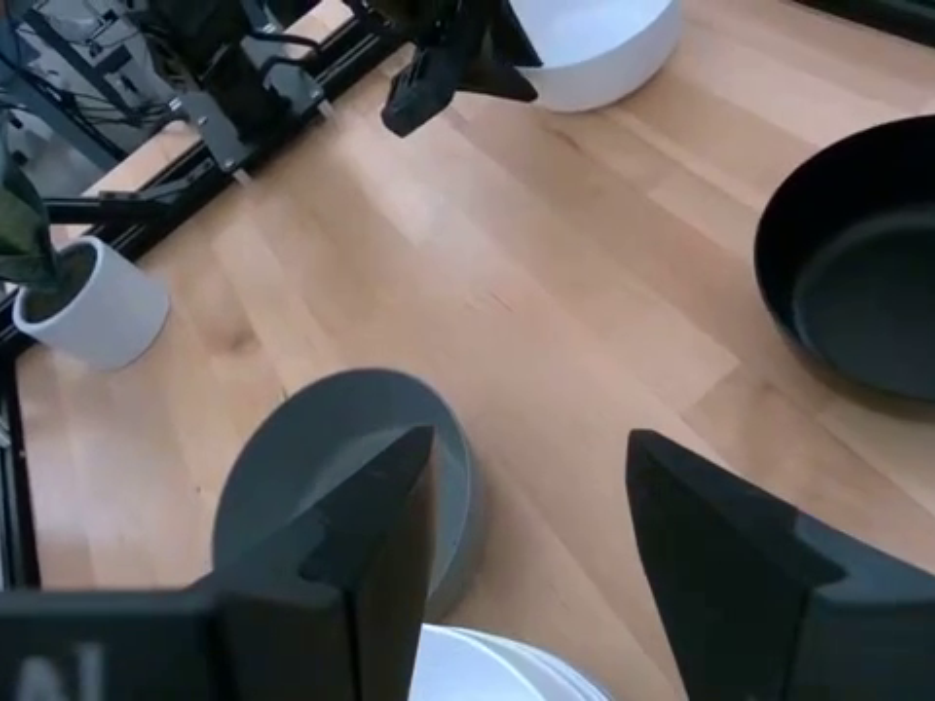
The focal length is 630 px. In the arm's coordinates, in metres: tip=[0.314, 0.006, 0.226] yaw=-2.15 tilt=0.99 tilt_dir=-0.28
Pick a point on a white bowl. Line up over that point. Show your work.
White bowl: pixel (600, 57)
Going straight down, the gripper lands at: (720, 641)
Offset right in the picture ≈ -0.003 m
Offset up in the picture ≈ 0.365 m
Picture right, in the arm's axes = (cos(yaw), sin(yaw)) = (cos(-2.15), sin(-2.15)) = (-0.547, -0.837)
Picture up, in the arm's axes = (-sin(yaw), cos(yaw)) = (0.837, -0.547)
Move = offset right × picture right + offset up × picture up = -0.003 × (-0.547, -0.837) + 0.365 × (0.837, -0.547) = (0.307, -0.197) m
Goal = tip + move = (0.314, 0.006) + (0.307, -0.197) = (0.621, -0.191) m
Length of the move = √(0.307² + (-0.197)²) = 0.365 m
Lined up before moving (within 0.02 m)? 0.365 ≥ 0.02, so no
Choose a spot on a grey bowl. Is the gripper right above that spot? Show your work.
Grey bowl: pixel (337, 421)
Going straight down, the gripper lands at: (720, 641)
Offset right in the picture ≈ -0.212 m
Offset up in the picture ≈ 0.140 m
Picture right, in the arm's axes = (cos(yaw), sin(yaw)) = (cos(-2.15), sin(-2.15)) = (-0.547, -0.837)
Picture up, in the arm's axes = (-sin(yaw), cos(yaw)) = (0.837, -0.547)
Move = offset right × picture right + offset up × picture up = -0.212 × (-0.547, -0.837) + 0.140 × (0.837, -0.547) = (0.233, 0.101) m
Goal = tip + move = (0.314, 0.006) + (0.233, 0.101) = (0.547, 0.107) m
Length of the move = √(0.233² + 0.101²) = 0.254 m
Lined up (within 0.02 m)? 0.254 ≥ 0.02, so no
